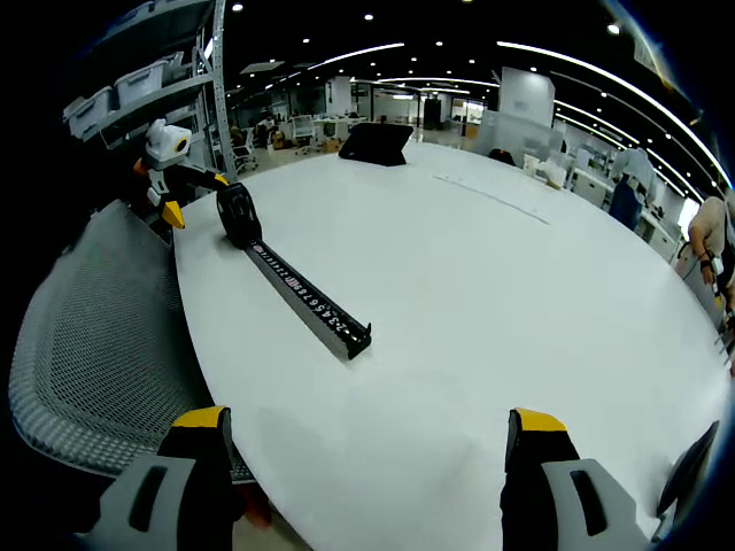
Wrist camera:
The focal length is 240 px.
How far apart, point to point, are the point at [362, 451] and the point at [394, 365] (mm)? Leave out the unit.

70

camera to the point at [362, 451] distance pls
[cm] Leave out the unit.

12.9

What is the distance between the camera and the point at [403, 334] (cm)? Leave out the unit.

19.8

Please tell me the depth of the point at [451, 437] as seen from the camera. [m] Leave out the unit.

0.134

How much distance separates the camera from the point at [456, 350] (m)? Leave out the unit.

0.186

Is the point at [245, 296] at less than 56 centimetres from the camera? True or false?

True

